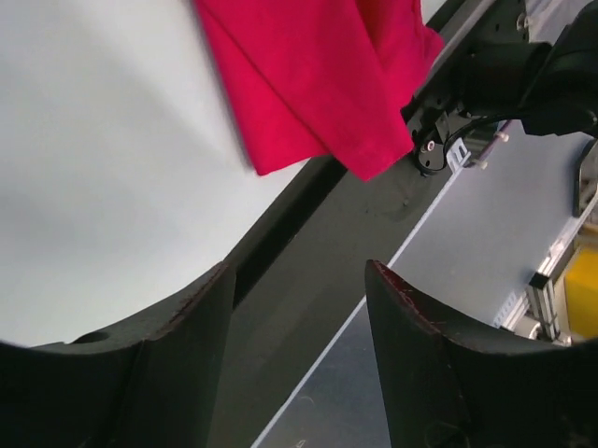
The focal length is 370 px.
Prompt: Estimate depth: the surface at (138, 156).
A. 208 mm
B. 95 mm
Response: A. 208 mm

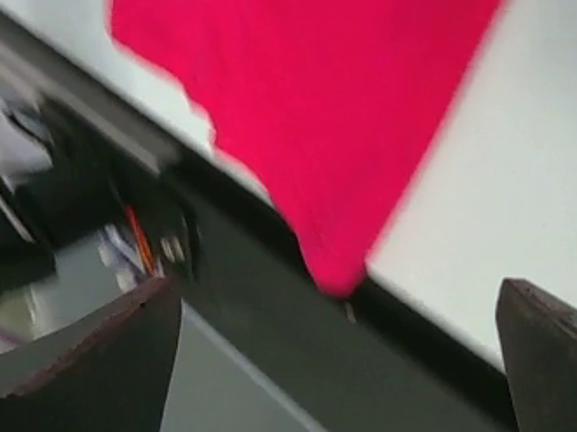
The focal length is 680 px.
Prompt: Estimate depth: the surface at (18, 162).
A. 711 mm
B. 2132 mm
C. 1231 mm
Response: A. 711 mm

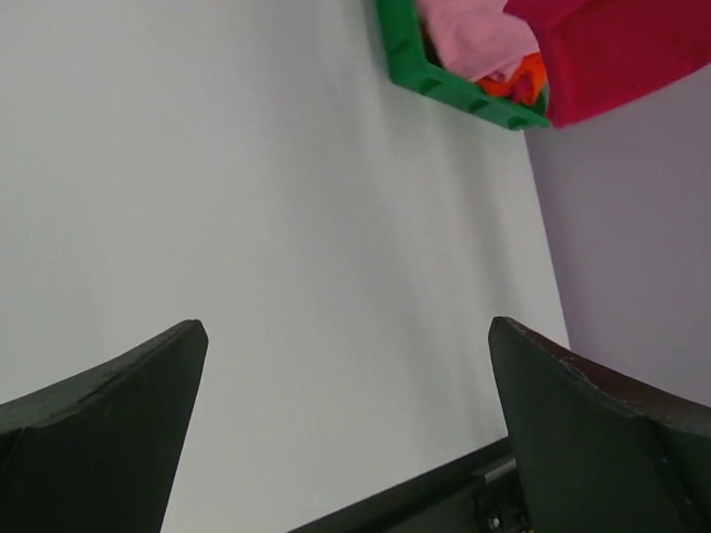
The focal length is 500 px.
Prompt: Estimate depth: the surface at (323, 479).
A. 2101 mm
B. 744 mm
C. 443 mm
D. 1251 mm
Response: C. 443 mm

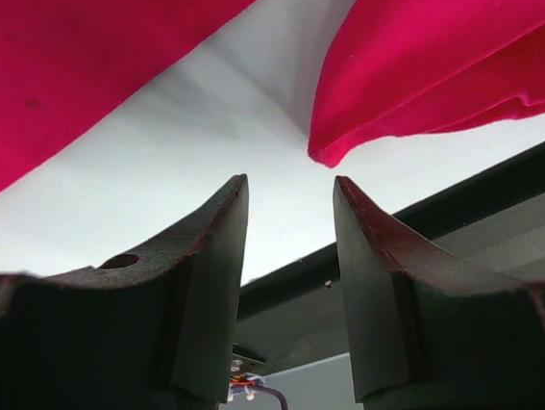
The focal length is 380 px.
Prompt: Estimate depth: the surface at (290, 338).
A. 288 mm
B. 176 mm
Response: A. 288 mm

